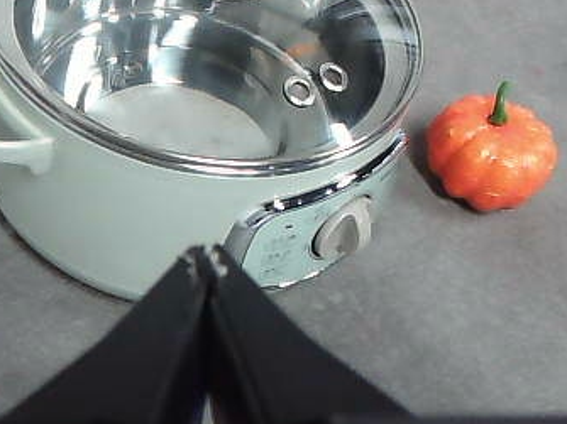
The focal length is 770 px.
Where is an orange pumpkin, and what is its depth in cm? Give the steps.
Location: (491, 152)
Opposite edges: (448, 106), (531, 195)
Apparent size = sqrt((531 - 448)^2 + (195 - 106)^2) = 122 px
Real size: about 7.9 cm
Depth = focal length * real size / apparent size = 770 * 7.9 / 122 = 49.9 cm
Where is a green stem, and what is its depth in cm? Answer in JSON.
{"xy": [500, 115], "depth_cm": 50.8}
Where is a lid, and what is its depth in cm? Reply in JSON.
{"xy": [180, 22], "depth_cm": 49.9}
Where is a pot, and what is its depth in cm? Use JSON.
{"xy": [190, 71], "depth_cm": 52.9}
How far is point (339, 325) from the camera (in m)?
0.45
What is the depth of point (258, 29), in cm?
49.6
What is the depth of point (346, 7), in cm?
47.1
